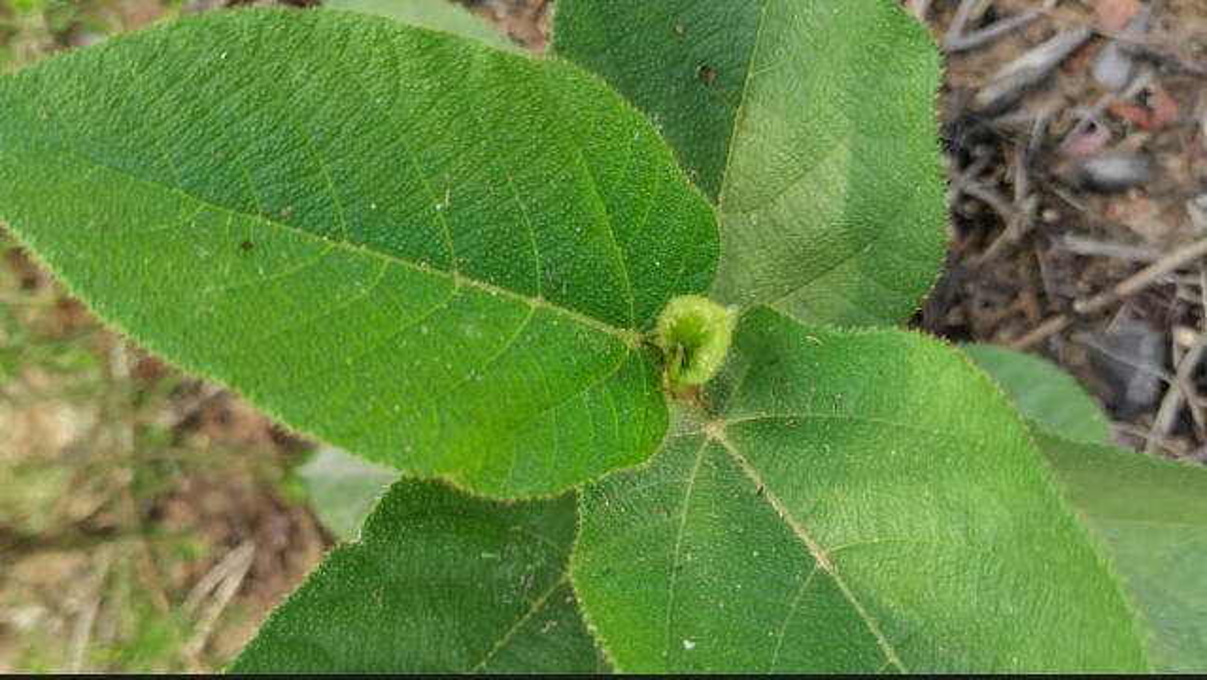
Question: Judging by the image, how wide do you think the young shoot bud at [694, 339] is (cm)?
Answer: Roughly 1.1cm.

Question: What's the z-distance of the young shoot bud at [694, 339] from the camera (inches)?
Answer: Estimated at 11.0in.

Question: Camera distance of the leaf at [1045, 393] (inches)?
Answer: Somewhere near 15.6in.

